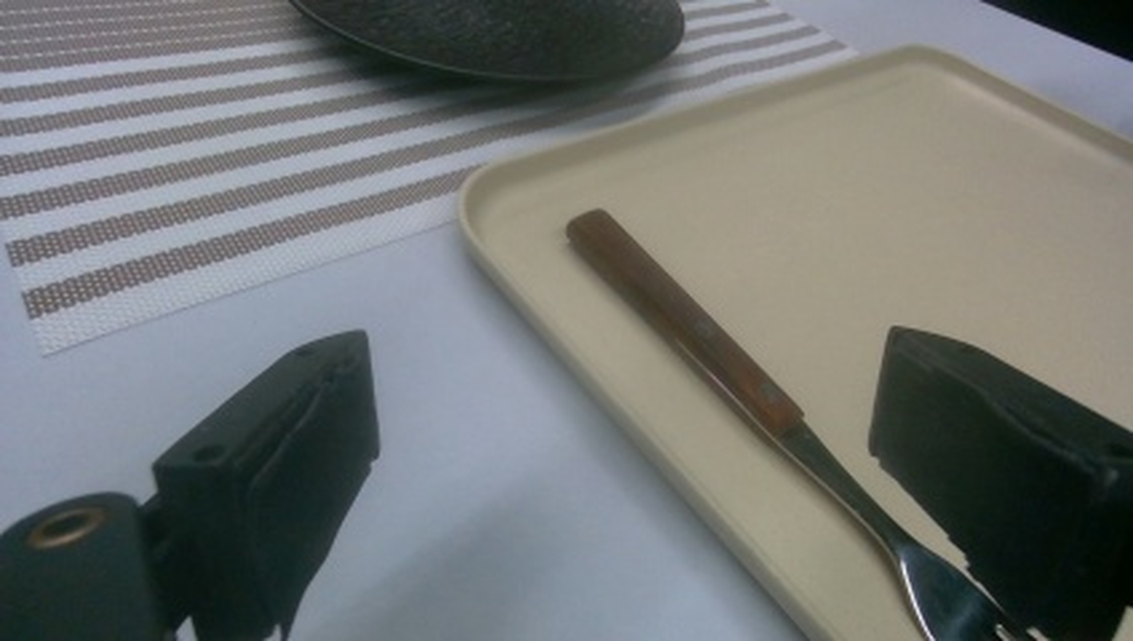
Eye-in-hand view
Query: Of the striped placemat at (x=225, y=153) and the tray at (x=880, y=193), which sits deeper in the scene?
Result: Looks like the tray.
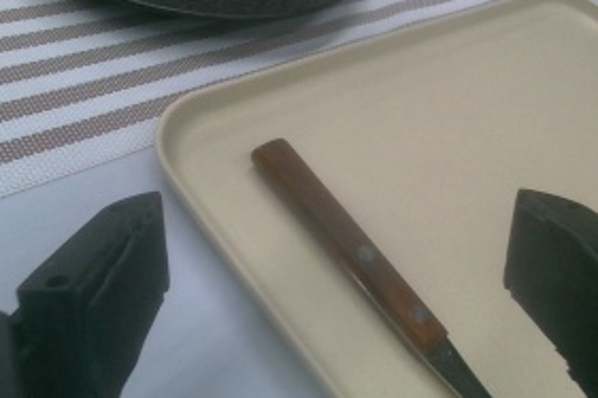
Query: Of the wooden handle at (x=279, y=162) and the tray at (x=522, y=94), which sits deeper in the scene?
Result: Looks like the tray.
